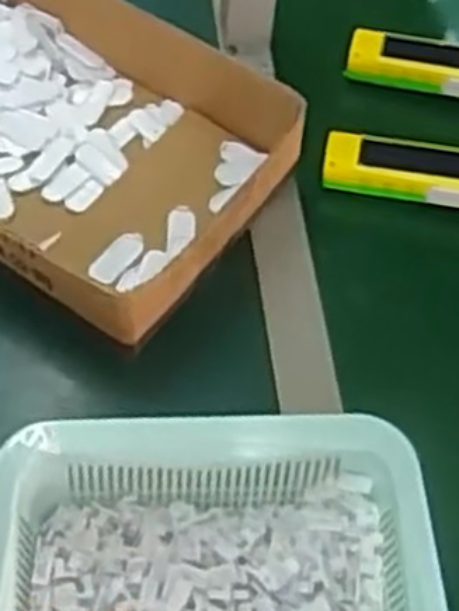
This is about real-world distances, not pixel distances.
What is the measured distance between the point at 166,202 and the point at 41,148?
0.373 ft

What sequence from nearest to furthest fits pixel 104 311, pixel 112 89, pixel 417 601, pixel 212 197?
pixel 417 601
pixel 104 311
pixel 212 197
pixel 112 89

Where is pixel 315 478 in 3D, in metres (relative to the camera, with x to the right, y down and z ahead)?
(0.049, 0.099, 0.625)

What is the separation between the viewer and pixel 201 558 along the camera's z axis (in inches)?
24.40

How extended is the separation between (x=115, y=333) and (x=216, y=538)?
150mm

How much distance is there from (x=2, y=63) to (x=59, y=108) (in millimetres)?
71

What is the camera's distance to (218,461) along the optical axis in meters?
0.599

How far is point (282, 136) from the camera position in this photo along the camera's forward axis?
754 millimetres

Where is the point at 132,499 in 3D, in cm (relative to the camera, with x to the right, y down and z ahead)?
(-5.7, 11.2, 62.5)

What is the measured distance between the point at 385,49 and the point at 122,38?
225 millimetres

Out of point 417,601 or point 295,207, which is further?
point 295,207

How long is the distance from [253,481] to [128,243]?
0.679ft

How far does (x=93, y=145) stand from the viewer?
2.659 feet

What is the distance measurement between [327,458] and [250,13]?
1.448 ft

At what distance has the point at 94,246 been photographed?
0.767 m

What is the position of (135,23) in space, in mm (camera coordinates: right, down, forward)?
(-76, -227, 811)

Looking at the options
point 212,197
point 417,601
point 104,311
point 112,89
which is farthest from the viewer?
point 112,89

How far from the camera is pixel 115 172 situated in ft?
2.624

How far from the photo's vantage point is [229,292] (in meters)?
0.787

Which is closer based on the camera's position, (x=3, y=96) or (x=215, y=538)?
(x=215, y=538)

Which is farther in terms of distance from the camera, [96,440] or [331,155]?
[331,155]

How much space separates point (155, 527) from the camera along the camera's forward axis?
622 mm

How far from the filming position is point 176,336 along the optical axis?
2.528 ft
